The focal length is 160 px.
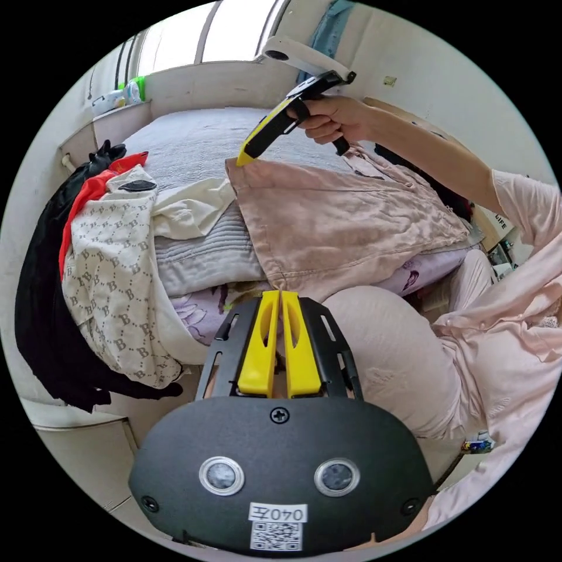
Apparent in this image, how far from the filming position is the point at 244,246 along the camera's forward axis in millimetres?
205

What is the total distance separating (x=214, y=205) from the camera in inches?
8.39

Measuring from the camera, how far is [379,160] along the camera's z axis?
0.589 meters

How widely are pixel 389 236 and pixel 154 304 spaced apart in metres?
0.396

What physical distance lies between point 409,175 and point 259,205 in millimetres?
982

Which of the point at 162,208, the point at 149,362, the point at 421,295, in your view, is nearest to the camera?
the point at 149,362

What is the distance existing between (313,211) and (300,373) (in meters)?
0.256

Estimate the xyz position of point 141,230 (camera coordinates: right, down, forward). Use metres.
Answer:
(-0.170, -0.068, 0.147)

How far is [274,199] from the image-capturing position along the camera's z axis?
0.244 m

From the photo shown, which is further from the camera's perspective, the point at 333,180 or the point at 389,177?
the point at 389,177

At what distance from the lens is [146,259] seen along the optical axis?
14.5cm

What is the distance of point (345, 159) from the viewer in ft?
1.614

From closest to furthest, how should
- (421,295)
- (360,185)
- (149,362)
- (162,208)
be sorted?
(149,362)
(162,208)
(360,185)
(421,295)

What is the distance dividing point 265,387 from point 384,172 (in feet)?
2.873

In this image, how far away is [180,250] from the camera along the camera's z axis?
7.43 inches

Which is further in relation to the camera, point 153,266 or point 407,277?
point 407,277

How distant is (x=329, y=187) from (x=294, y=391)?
1.177ft

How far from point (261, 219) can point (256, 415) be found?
22.4 centimetres

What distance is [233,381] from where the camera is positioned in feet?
0.202

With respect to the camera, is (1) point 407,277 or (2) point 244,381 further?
(1) point 407,277

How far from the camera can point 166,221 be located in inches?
7.34

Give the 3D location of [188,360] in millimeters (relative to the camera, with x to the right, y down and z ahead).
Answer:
(-125, 96, 182)

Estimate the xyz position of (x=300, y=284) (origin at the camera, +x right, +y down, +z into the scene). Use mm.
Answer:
(21, -3, 208)
